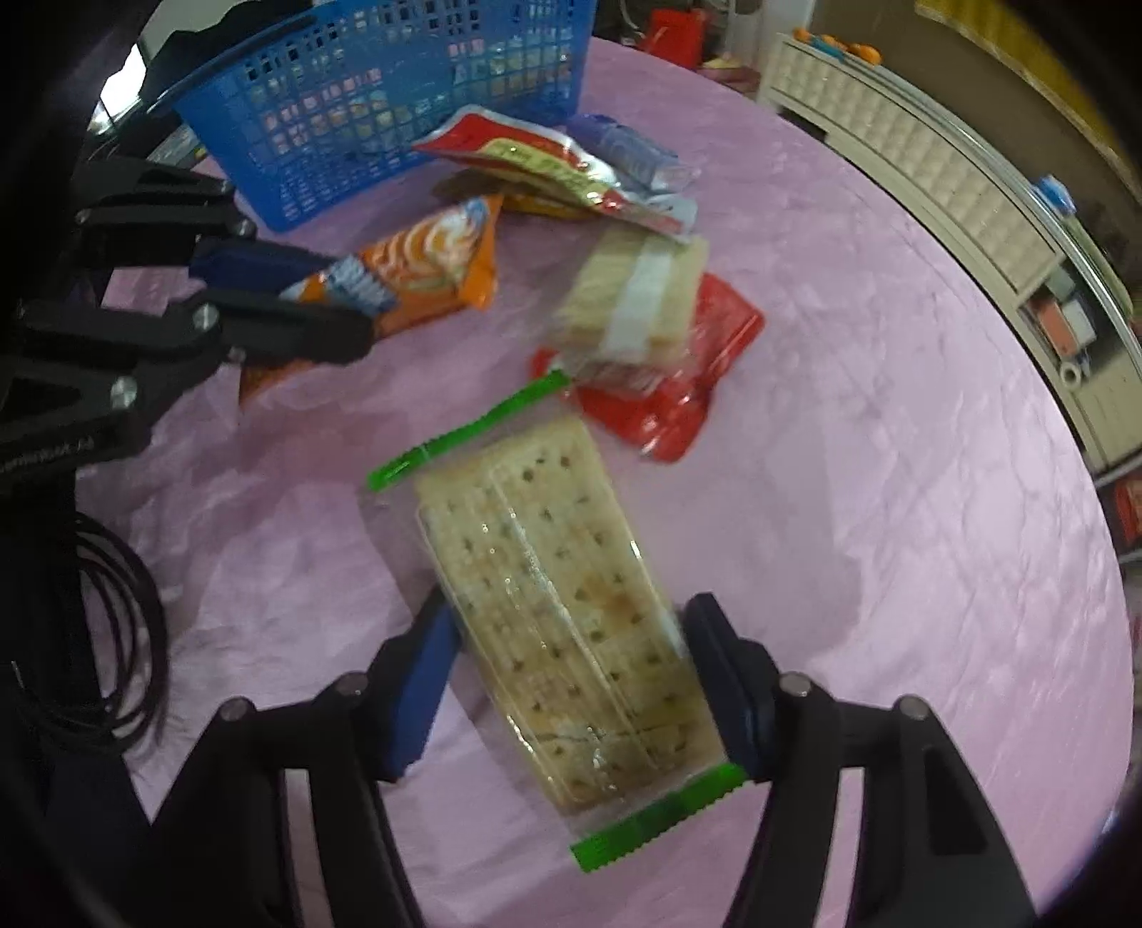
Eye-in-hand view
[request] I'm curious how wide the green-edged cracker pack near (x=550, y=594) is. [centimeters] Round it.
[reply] Just about 5 cm.
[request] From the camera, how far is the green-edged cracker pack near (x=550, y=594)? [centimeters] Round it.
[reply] Around 10 cm.
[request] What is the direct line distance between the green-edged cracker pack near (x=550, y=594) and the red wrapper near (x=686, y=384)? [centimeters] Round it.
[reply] Somewhere around 7 cm.
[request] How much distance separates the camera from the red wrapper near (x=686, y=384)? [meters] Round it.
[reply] The red wrapper near (x=686, y=384) sits about 0.13 m away.
